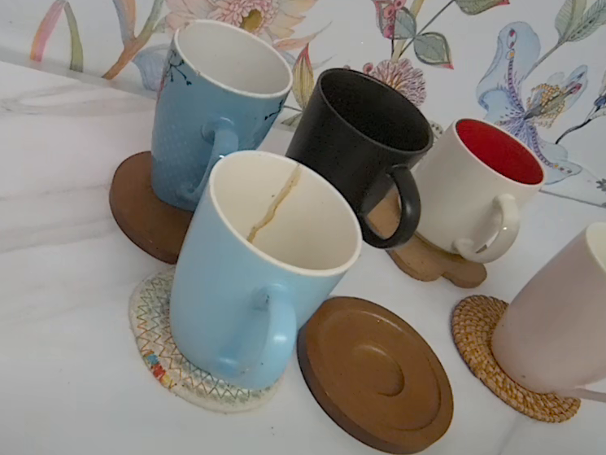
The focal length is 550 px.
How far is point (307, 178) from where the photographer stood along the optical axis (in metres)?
0.318

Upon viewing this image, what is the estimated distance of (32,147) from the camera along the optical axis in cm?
38.5

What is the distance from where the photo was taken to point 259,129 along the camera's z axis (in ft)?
1.175

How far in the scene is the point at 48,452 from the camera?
24.3cm

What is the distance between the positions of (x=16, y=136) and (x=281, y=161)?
0.709 feet

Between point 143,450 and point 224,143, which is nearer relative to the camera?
point 143,450

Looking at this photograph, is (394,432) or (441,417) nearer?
(394,432)

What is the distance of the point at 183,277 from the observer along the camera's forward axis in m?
0.288

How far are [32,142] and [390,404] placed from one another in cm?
31.0

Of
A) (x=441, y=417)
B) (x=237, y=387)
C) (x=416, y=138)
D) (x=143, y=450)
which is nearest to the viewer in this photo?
(x=143, y=450)

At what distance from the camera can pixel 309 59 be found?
59.3cm

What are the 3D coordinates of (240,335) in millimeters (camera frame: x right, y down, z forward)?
(-33, 52, 279)

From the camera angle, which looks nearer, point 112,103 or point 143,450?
point 143,450

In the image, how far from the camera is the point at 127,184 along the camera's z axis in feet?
1.281

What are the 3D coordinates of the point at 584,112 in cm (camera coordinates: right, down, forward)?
(29.8, -11.5, 74.9)

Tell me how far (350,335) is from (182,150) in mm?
166

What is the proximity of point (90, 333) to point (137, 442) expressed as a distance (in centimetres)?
6.9

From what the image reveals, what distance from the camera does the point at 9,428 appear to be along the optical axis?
24.0 cm

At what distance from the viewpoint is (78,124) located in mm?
429

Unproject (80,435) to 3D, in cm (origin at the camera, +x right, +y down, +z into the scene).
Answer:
(-11.4, 10.1, 25.8)

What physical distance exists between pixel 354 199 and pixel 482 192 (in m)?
0.127

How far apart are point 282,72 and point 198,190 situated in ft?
0.294

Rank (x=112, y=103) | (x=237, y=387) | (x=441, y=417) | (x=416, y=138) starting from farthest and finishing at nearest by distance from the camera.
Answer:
(x=112, y=103), (x=416, y=138), (x=441, y=417), (x=237, y=387)
